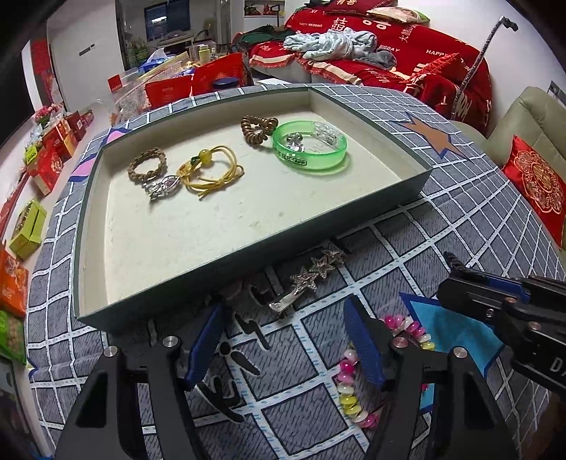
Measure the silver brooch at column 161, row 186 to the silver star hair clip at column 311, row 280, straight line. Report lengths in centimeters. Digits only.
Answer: 15.0
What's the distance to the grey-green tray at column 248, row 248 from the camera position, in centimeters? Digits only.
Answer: 10.7
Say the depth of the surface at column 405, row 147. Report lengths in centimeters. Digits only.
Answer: 17.5
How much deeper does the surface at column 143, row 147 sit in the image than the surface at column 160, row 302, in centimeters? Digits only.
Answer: 9.4
